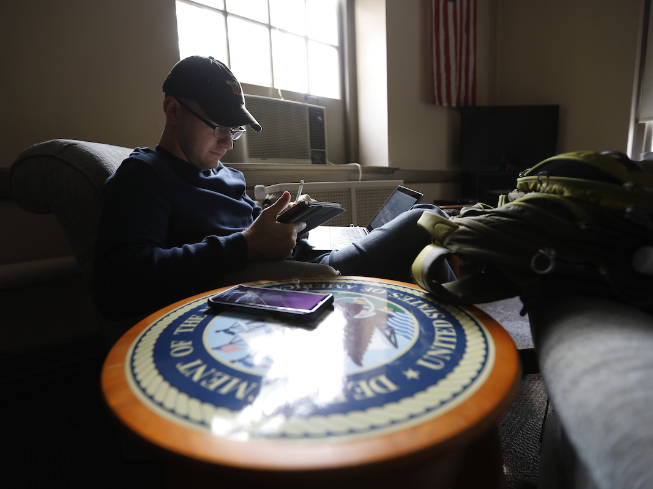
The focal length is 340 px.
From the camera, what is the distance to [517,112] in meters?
2.89

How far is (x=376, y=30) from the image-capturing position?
243 cm

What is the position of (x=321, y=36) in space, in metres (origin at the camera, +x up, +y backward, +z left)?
(1.50, -2.44, 0.04)

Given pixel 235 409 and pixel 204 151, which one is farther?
pixel 204 151

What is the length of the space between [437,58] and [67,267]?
2831mm

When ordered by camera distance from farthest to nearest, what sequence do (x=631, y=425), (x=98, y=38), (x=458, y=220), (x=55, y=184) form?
(x=98, y=38) > (x=55, y=184) > (x=458, y=220) > (x=631, y=425)

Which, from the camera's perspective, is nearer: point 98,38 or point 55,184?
point 55,184

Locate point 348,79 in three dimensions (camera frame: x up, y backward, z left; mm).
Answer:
(1258, -2586, -168)

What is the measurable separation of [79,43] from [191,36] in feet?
2.18

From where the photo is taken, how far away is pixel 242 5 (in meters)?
2.02

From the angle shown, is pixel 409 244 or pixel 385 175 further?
pixel 385 175

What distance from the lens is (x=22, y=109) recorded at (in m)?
1.23

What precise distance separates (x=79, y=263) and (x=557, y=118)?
350cm

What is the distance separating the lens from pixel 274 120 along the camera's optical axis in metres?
2.03

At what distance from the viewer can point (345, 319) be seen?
540 millimetres

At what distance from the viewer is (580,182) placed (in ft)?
1.76

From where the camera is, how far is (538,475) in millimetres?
625

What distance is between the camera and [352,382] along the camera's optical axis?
372 millimetres

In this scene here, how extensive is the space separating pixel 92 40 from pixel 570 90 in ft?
11.3

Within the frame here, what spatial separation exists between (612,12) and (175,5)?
328cm

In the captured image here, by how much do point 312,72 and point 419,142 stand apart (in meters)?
1.01

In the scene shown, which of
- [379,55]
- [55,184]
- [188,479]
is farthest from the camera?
[379,55]

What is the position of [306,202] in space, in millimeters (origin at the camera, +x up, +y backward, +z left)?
(107, -850, 49)
